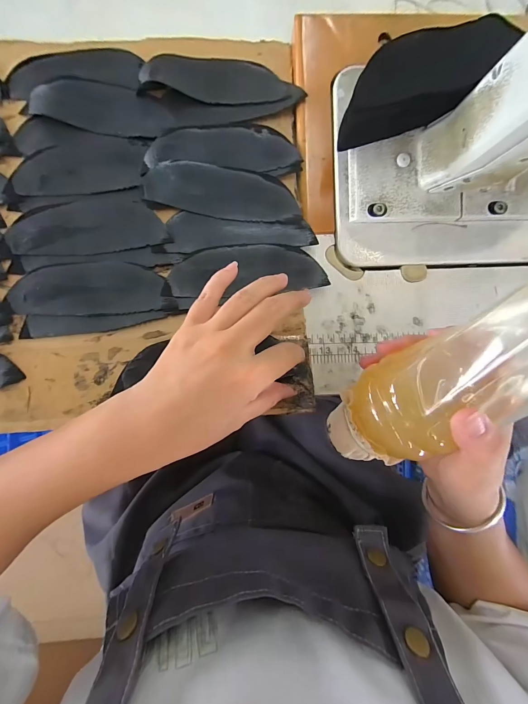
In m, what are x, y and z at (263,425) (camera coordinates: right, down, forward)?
(0.000, 0.106, 0.444)

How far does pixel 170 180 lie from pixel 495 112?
0.246m

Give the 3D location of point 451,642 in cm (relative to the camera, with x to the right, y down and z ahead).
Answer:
(13.4, 20.7, 21.8)

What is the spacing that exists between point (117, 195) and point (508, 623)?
1.587ft

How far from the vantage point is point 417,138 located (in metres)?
0.270

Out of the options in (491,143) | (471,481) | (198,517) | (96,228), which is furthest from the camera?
(198,517)

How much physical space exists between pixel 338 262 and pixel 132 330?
19.8 cm

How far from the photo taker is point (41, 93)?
275 millimetres

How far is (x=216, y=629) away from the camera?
209 mm

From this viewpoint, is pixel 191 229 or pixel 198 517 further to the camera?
pixel 198 517

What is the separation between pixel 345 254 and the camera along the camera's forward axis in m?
0.286

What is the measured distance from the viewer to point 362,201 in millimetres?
275

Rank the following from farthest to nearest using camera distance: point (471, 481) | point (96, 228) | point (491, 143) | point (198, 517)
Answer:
point (198, 517) → point (96, 228) → point (491, 143) → point (471, 481)

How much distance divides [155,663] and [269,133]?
0.407m

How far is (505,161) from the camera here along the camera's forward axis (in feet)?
0.746

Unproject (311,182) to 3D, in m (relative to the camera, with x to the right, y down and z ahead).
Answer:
(0.044, -0.157, 0.285)

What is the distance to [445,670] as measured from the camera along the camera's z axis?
189 millimetres

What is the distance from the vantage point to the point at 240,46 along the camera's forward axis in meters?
0.297

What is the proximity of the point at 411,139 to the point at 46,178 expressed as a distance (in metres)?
0.325

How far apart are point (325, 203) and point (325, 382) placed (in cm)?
16.6

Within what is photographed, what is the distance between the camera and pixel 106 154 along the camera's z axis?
273mm

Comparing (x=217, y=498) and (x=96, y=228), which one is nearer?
(x=96, y=228)

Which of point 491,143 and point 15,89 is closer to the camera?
point 491,143
